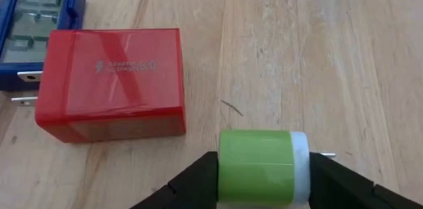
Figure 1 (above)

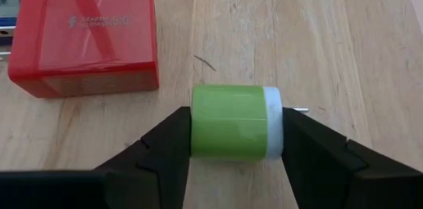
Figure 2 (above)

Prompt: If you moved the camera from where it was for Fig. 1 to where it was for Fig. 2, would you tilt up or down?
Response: Down

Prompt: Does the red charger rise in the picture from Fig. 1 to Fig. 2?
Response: Yes

